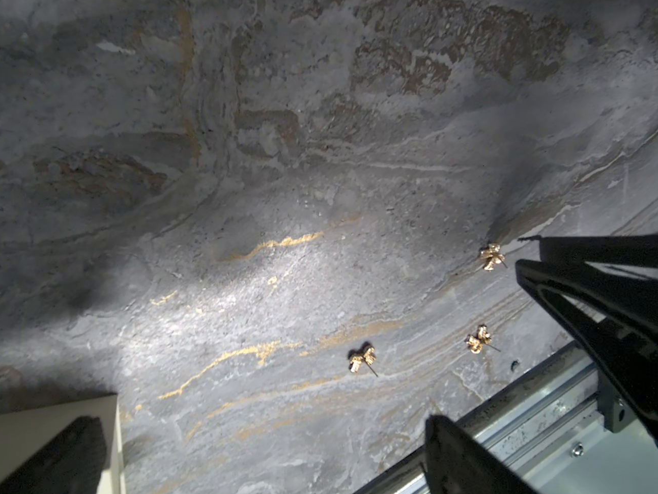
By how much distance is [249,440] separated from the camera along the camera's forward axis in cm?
16.4

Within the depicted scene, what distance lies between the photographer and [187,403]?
0.467ft

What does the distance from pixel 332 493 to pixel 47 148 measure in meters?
0.214

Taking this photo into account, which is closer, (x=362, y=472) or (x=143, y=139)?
(x=143, y=139)

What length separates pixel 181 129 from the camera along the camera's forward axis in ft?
0.372

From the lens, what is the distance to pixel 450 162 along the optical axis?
0.175 meters

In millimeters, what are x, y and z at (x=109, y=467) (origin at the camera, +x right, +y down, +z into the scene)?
(-71, 67, 100)

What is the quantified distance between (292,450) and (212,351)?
0.245 ft

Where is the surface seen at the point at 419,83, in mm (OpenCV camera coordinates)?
(37, -65, 155)

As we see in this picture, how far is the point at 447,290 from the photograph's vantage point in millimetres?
198

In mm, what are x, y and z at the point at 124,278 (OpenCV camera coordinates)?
(-77, 11, 117)

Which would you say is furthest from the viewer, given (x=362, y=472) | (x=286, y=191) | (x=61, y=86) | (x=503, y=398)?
(x=503, y=398)

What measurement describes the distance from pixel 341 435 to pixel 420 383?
2.09 inches

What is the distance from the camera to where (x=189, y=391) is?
14.1 cm

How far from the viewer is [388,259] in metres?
0.174

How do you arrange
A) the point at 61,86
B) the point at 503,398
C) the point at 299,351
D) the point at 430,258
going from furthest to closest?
the point at 503,398 → the point at 430,258 → the point at 299,351 → the point at 61,86

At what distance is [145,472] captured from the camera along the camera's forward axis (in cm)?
14.1

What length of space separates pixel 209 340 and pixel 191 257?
0.118ft

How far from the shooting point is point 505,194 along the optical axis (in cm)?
19.8

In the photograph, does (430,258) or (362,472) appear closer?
(430,258)

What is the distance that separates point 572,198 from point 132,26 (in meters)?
0.238

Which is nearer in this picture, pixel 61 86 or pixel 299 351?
pixel 61 86

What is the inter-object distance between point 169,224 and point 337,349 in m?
0.100
